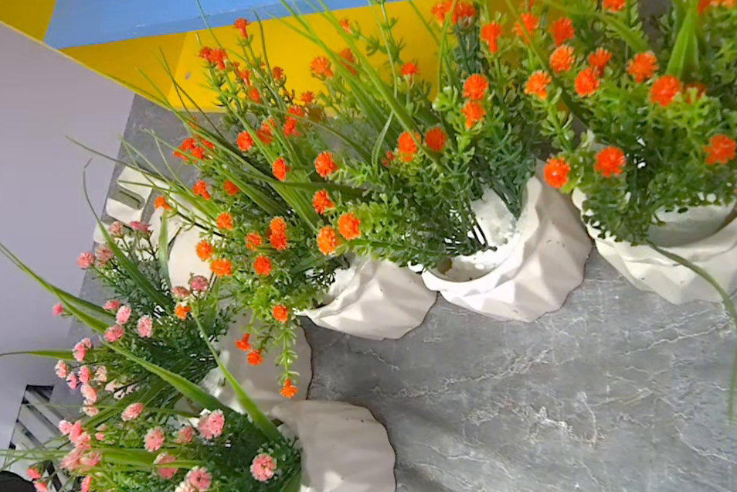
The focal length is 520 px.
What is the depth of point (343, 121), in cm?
23.0
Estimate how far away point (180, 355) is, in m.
0.326
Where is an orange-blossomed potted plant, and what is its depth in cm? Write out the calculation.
Location: (447, 142)
Endpoints: (363, 182), (532, 120)
Size in pixels = √((532 − 363)² + (182 − 120)²) = 180 px
True size ≈ 7.0 cm
Depth = focal length × true size ÷ size in pixels = 520 × 7.0 ÷ 180 = 20.2 cm
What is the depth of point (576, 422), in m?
0.299
